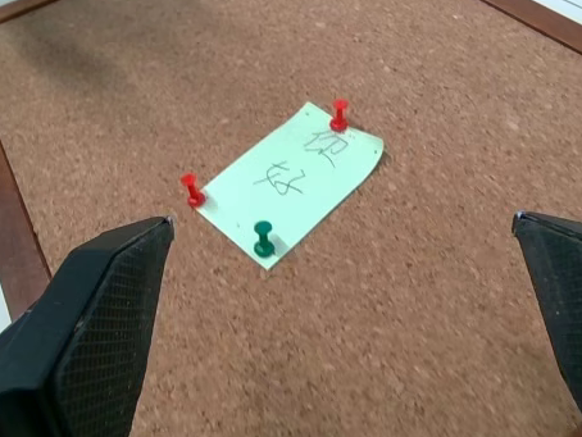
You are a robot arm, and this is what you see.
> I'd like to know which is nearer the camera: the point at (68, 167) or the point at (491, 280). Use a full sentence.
Of the point at (491, 280) and the point at (68, 167), the one nearer the lens is the point at (491, 280).
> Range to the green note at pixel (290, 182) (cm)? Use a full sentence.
Measured from the camera, the green note at pixel (290, 182) is 21 cm away.
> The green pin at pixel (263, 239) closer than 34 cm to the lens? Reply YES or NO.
YES
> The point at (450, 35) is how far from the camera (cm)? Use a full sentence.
The estimated depth of the point at (450, 35) from the camera is 26 cm.
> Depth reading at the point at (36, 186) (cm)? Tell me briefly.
The depth of the point at (36, 186) is 23 cm.
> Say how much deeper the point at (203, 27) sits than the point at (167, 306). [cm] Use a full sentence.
The point at (203, 27) is more remote from the camera than the point at (167, 306) by 10 cm.
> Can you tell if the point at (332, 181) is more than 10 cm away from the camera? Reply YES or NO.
YES
